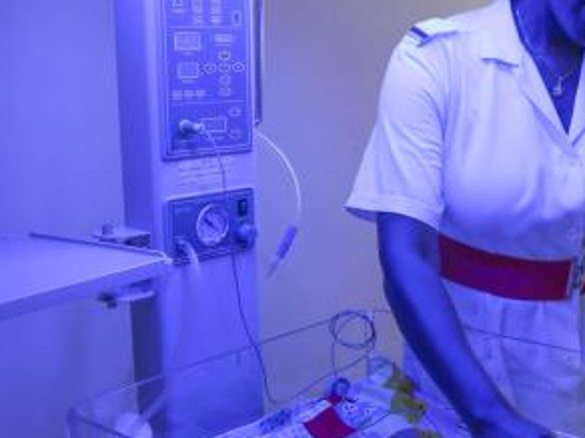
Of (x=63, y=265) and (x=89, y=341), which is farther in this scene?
(x=89, y=341)

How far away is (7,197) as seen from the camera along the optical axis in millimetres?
1495

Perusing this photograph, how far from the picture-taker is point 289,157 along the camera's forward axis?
190 cm

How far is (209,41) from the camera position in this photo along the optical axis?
1240mm

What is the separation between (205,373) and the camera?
4.10 feet

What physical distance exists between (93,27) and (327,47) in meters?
0.53

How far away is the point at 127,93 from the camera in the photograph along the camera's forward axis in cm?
121

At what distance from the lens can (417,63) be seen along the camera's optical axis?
46.0 inches

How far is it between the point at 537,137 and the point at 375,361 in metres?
0.42

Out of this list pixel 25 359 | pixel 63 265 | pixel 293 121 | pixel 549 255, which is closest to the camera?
pixel 63 265

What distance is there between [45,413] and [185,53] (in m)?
0.66

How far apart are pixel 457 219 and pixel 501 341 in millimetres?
190

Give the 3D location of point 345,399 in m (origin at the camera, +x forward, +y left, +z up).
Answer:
(1.32, -0.07, -0.24)

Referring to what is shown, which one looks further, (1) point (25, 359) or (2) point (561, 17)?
(1) point (25, 359)

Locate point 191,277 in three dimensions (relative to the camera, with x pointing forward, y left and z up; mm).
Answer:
(1266, 125, -73)

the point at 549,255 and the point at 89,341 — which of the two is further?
the point at 89,341

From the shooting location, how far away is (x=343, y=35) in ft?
6.44

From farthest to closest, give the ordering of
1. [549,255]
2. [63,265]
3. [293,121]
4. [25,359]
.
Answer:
[293,121]
[25,359]
[549,255]
[63,265]

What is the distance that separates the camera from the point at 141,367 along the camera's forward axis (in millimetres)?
1294

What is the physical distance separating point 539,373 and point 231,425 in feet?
1.33

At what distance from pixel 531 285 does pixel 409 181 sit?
266 mm

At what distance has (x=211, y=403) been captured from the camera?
4.15 ft

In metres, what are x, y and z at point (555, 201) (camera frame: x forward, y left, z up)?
(1.17, -0.32, 0.02)
